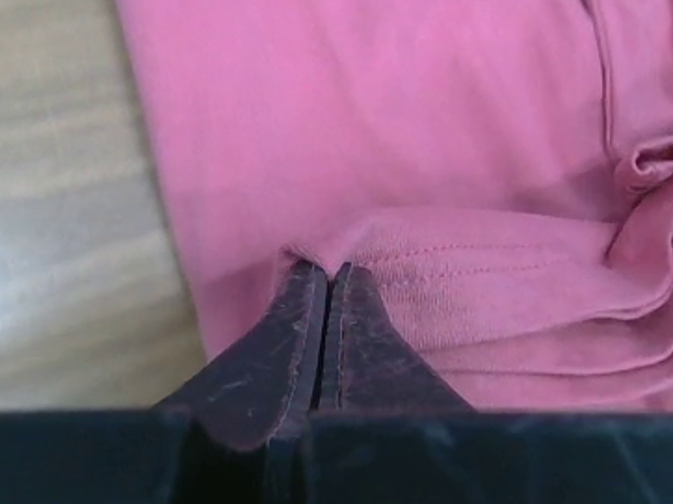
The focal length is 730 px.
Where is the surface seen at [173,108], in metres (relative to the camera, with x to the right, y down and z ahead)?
(-0.045, -0.040, 0.202)

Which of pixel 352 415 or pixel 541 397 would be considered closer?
pixel 352 415

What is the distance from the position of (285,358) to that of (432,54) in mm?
154

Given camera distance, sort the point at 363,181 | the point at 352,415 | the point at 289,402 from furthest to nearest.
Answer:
the point at 363,181 > the point at 289,402 > the point at 352,415

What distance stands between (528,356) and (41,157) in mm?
139

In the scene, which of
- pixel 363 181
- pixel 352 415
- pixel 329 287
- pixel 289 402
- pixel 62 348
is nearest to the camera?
pixel 352 415

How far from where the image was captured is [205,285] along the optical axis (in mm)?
201

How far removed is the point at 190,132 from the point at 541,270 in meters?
0.103

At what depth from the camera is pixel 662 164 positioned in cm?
20.5

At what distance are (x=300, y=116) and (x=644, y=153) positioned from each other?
0.334 feet

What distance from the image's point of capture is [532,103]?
0.757 ft

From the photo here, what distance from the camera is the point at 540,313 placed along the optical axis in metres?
0.185

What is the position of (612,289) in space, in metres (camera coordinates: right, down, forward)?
(0.074, 0.010, 0.193)

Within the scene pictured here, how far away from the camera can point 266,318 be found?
4.40 inches

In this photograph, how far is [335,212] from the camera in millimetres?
211

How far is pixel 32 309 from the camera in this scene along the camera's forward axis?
7.49 inches

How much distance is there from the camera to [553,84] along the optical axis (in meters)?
0.234

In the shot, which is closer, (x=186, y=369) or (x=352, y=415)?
(x=352, y=415)

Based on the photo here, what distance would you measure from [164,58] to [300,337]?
12.7cm

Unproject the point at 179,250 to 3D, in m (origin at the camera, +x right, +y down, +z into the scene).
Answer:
(-0.043, -0.001, 0.201)

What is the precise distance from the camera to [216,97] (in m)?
0.205

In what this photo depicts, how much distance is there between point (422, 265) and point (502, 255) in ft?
0.083

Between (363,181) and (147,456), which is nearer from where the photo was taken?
(147,456)
